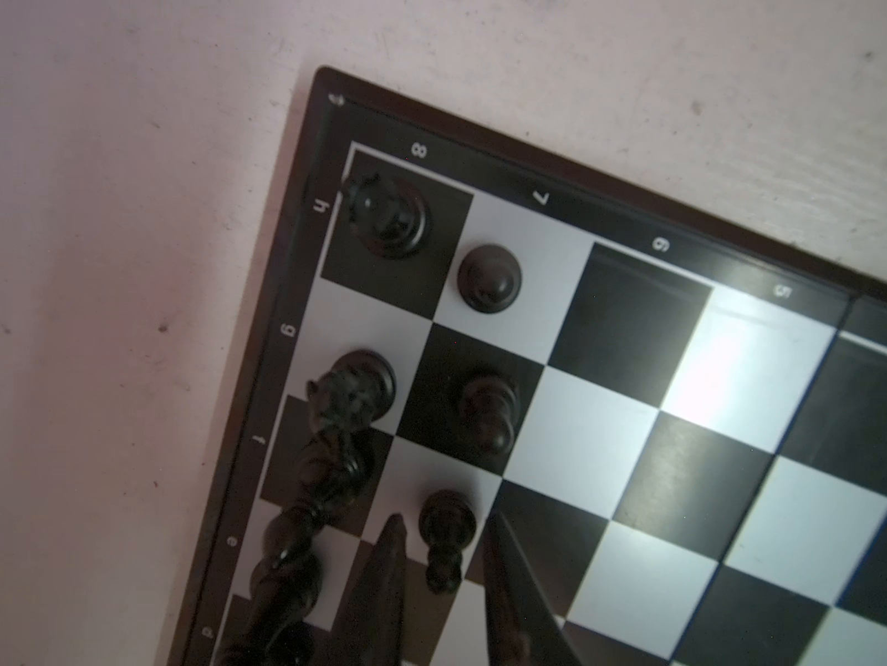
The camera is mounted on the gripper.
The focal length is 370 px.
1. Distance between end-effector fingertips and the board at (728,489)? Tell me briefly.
The board is located 3in from the end effector's fingertips.
